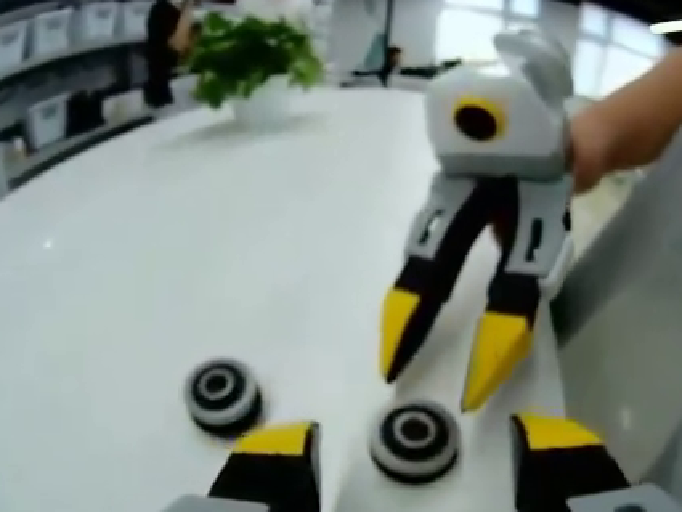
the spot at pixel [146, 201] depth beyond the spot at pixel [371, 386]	9.5in
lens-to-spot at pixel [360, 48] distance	169.2in
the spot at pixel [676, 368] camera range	4.6in
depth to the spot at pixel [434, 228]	7.4in
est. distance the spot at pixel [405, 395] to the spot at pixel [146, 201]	16.8in
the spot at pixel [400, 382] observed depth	7.1in
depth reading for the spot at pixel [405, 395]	6.9in
